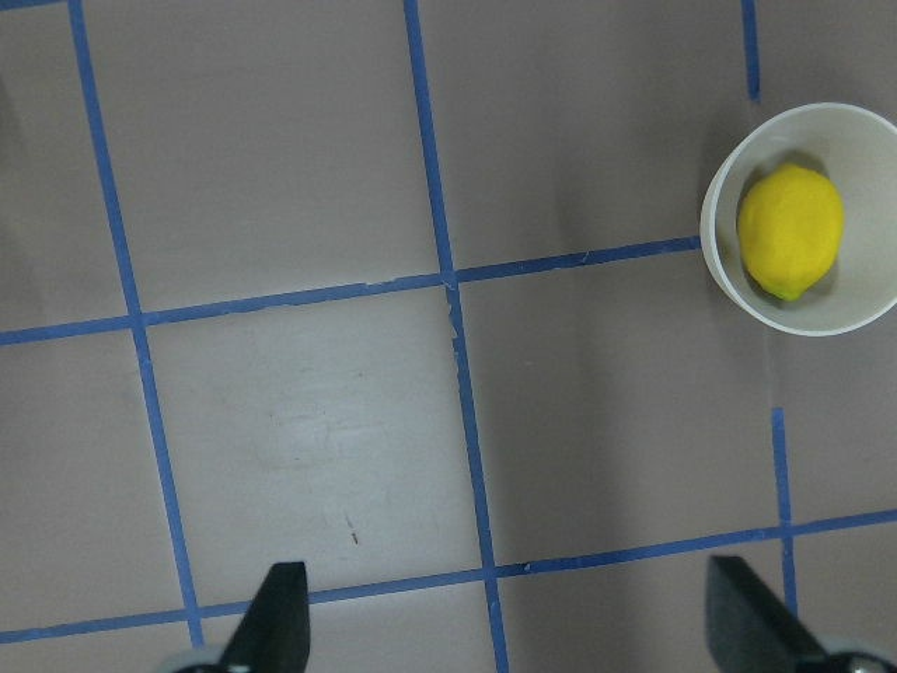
**The lemon — left of the gripper or not? Return a boolean.**
false

**distance gripper fingertips→the bowl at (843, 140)?**
43.4 centimetres

**After going 20 centimetres forward, am I still short of the lemon? Return a boolean.**
true

